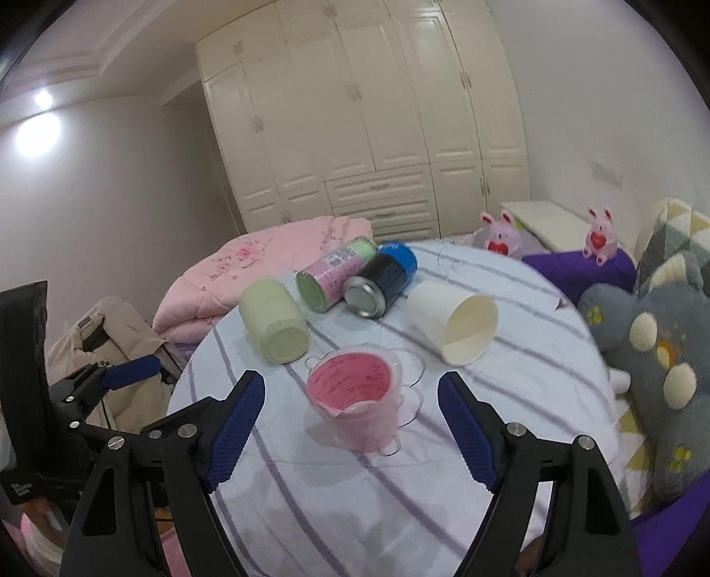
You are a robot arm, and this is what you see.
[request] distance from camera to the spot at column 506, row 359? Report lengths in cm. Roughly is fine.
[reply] 24 cm
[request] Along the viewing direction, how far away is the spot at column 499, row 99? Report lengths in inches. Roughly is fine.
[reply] 53 in
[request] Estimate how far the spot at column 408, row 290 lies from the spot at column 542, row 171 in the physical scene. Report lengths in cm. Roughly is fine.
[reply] 182 cm
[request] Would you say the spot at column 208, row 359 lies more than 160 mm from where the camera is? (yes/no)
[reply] Yes
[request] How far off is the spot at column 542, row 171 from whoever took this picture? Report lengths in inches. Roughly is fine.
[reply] 54 in
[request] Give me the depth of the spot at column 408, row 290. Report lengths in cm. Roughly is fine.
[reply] 39 cm
